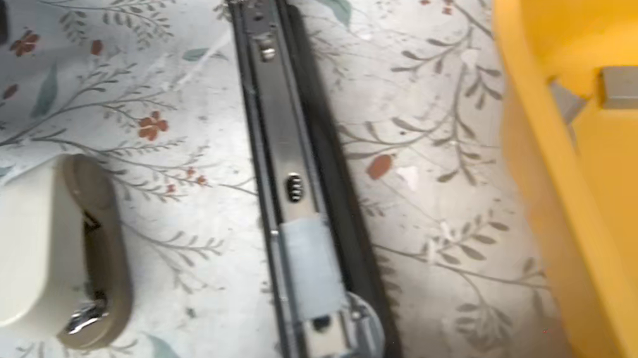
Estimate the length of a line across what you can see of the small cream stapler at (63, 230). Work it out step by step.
Actual span ≈ 6.1 cm
Endpoints: (55, 336), (69, 155)
Span in pixels = sqrt((69 - 55)^2 + (336 - 155)^2) = 182 px
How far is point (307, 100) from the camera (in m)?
0.14
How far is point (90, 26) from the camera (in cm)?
22.4
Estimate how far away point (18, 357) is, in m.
0.16
